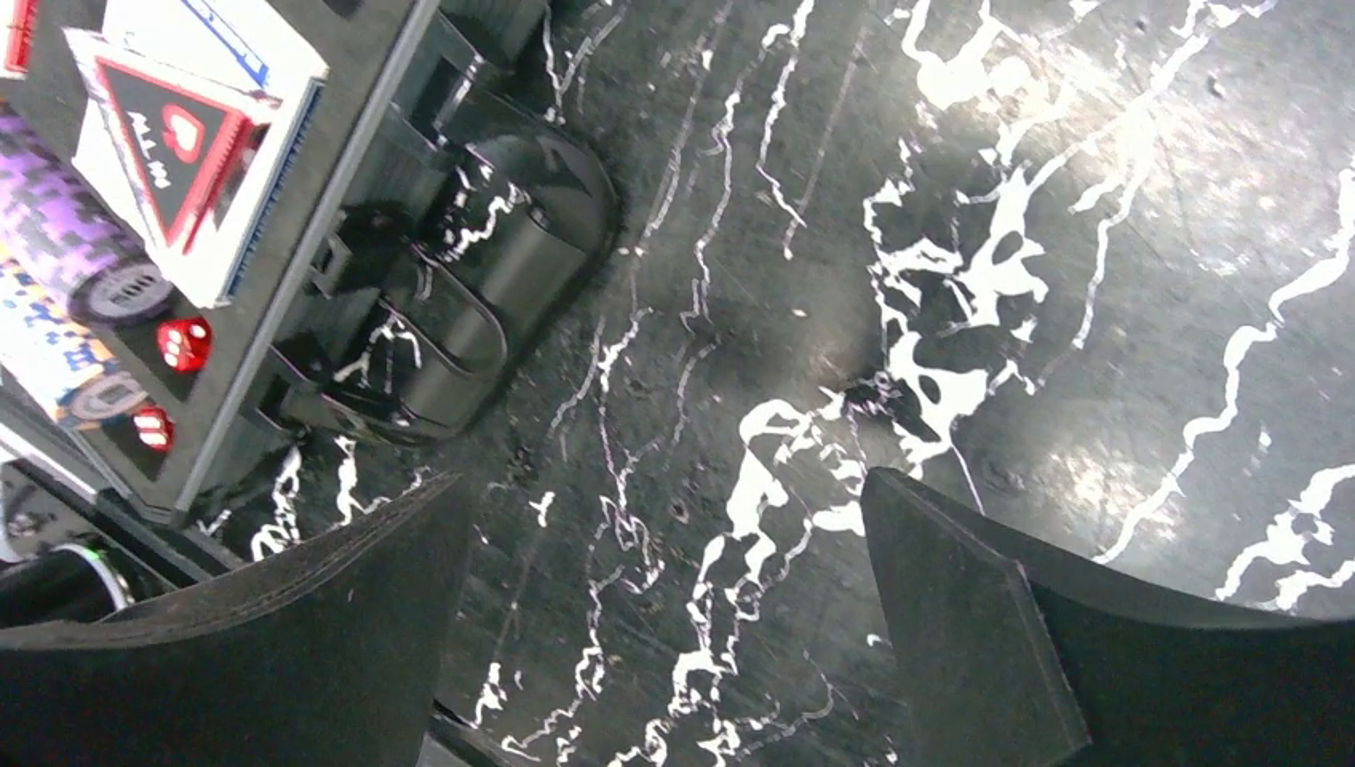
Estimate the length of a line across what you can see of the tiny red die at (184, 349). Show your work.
True size ≈ 1.9 cm
Edges: (184, 318), (184, 371)
Apparent size = 371 − 318 = 53 px
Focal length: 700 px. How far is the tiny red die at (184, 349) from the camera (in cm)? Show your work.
Depth = focal length × true size / apparent size = 700 × 1.9 / 53 = 25.1 cm
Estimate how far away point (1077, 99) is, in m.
0.165
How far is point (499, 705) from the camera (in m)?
0.308
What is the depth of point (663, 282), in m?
0.219
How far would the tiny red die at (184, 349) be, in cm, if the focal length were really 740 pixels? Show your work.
Depth = focal length × true size / apparent size = 740 × 1.9 / 53 = 26.5 cm
